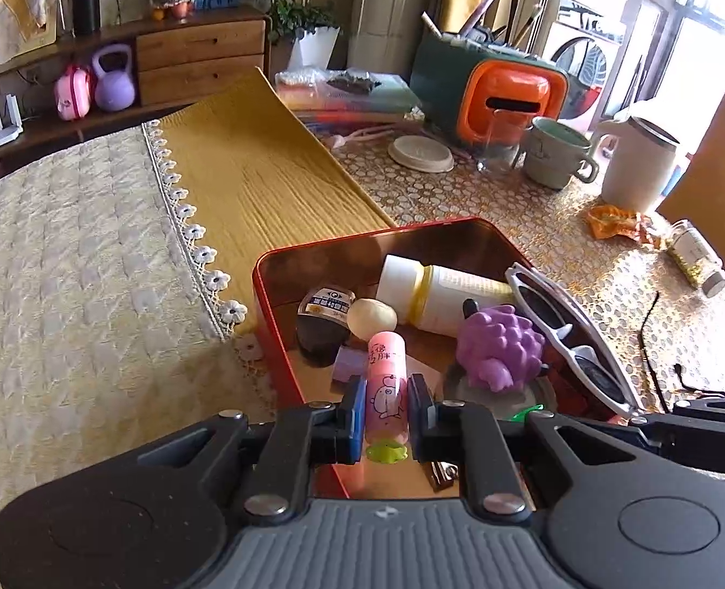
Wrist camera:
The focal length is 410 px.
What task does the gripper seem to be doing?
Picking up or placing a small tube
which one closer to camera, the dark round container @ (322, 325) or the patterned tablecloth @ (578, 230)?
The dark round container.
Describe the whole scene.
A black gripper is over a tray of small items on a table in a bright, homely room. Mugs, a glass and other household things stand on the table near the window. A wooden unit with drawers and a potted plant are in the background.
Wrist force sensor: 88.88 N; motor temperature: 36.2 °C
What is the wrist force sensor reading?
88.88 N
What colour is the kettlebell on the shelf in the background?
The kettlebell is purple.
